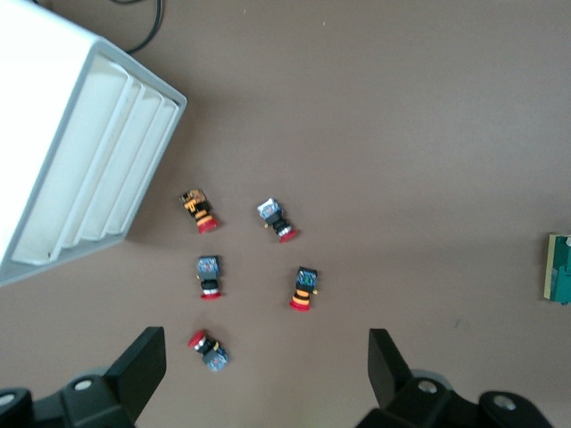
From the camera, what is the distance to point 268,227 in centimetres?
63.4

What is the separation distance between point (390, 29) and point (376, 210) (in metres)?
0.316

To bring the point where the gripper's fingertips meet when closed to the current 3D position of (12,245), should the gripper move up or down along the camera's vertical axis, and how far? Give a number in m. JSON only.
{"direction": "up", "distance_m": 0.032}

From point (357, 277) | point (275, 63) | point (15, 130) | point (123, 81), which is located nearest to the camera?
point (15, 130)

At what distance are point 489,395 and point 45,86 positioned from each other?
426 mm

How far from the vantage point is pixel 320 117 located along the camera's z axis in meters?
0.612

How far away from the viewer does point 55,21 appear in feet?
1.106

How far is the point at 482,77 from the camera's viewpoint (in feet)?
1.975

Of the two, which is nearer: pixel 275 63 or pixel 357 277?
pixel 275 63

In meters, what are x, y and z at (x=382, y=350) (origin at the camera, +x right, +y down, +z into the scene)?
(0.035, 0.050, 0.129)

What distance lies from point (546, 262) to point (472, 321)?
0.573 ft

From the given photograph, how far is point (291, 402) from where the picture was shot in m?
0.670

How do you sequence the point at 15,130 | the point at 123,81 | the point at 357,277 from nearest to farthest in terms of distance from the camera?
1. the point at 15,130
2. the point at 123,81
3. the point at 357,277

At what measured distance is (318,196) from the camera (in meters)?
0.627

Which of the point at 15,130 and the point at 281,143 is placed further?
the point at 281,143

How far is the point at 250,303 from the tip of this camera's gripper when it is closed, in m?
0.499

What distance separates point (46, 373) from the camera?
672 mm

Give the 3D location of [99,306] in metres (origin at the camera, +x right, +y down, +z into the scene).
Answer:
(-0.360, 0.169, 0.655)

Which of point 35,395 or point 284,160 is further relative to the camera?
point 35,395

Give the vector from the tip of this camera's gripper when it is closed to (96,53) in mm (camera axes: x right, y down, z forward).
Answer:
(-184, -230, 184)

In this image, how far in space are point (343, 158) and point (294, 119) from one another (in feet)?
0.362

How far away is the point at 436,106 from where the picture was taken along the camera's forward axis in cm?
60.9

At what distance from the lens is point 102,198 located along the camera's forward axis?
504 mm

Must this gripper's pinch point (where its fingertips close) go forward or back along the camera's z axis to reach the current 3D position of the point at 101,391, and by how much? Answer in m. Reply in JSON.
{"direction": "back", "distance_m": 0.056}

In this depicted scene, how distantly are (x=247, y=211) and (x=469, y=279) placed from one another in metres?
0.433

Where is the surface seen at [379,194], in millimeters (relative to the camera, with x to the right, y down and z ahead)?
(165, -42, 627)

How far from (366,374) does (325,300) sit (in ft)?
0.552
